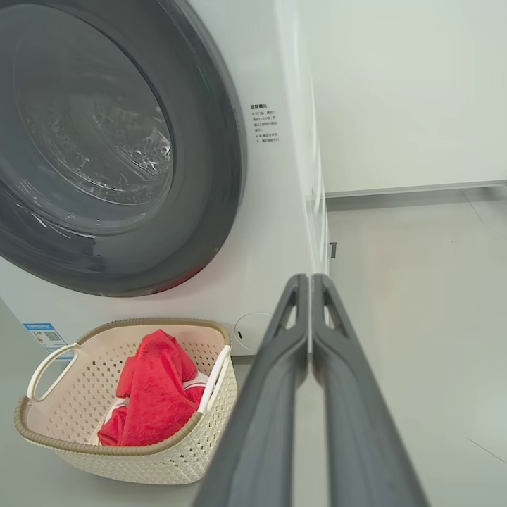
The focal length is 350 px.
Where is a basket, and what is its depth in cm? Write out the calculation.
Pixel: (60, 416)
Edge pixels: (124, 480), (127, 320)
Size in the image = √((127 − 124)² + (480 − 320)²) = 160 px
True size ≈ 24.4 cm
Depth = focal length × true size / size in the image = 350 × 24.4 / 160 = 53.4 cm
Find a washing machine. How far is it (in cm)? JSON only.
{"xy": [103, 120], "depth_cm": 45.7}
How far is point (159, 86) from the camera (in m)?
0.367
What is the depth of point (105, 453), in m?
0.424
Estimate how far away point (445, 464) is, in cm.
45.5
